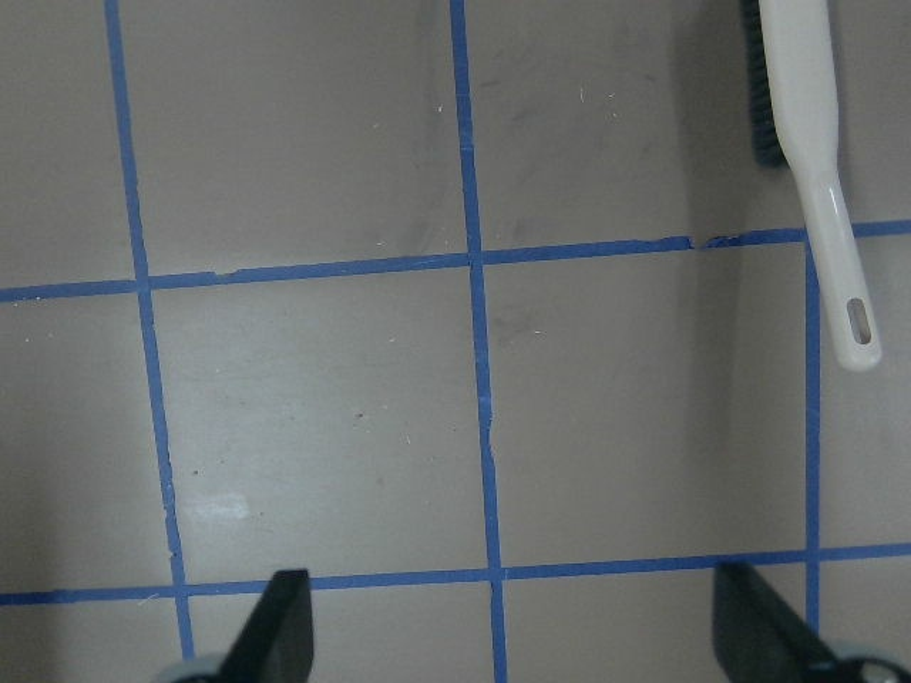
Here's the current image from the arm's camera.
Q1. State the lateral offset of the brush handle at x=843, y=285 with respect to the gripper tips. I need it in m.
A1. 0.21 meters right.

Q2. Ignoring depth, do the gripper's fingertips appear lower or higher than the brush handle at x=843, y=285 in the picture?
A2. Lower.

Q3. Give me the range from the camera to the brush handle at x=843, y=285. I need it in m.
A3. Approximately 0.39 meters.

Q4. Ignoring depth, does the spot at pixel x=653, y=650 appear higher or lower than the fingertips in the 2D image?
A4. Lower.

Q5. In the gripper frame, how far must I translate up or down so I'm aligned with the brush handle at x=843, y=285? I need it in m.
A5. 0.07 meters up.

